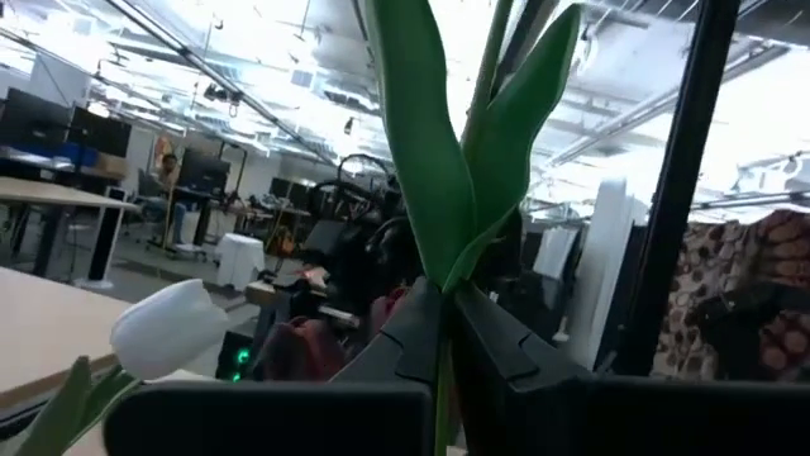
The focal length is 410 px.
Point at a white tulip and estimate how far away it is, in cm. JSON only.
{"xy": [172, 324], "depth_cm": 17.5}
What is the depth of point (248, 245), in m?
4.710
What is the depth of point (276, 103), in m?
5.366
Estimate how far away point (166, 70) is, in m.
4.858
